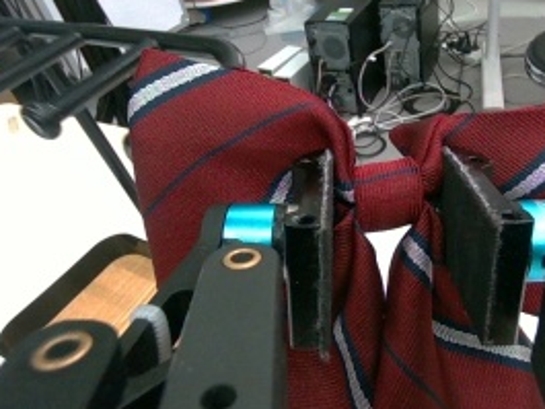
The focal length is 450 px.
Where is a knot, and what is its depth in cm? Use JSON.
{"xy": [387, 181], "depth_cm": 9.8}
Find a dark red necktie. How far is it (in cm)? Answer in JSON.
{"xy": [227, 124], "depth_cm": 9.7}
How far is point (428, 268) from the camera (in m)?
0.095
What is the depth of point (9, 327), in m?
0.269
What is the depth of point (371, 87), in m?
1.651
